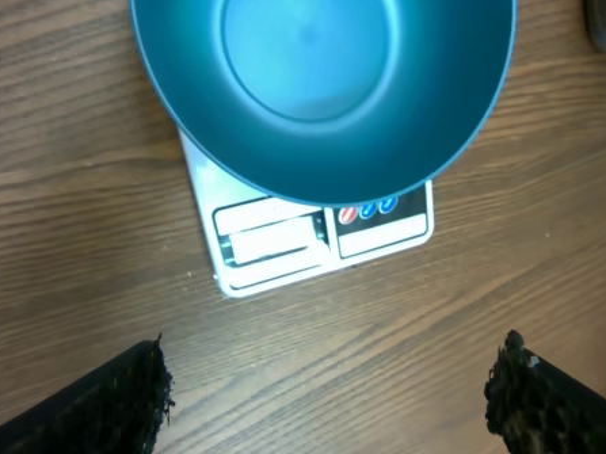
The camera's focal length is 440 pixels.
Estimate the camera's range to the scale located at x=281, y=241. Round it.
0.28 m
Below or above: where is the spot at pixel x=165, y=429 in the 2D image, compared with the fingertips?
below
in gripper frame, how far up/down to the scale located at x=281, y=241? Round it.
0.07 m down
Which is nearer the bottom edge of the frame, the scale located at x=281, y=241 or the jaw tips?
the jaw tips
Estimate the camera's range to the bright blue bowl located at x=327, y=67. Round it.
0.25 m
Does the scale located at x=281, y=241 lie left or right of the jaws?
left
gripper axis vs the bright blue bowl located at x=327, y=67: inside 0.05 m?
yes
